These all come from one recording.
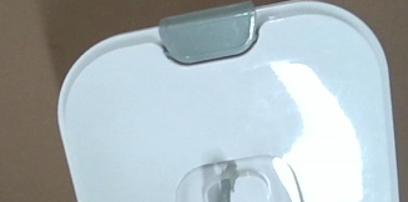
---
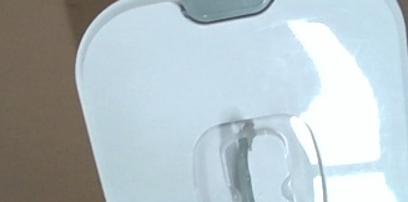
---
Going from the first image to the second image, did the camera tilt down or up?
Down.
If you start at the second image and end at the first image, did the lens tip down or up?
Up.
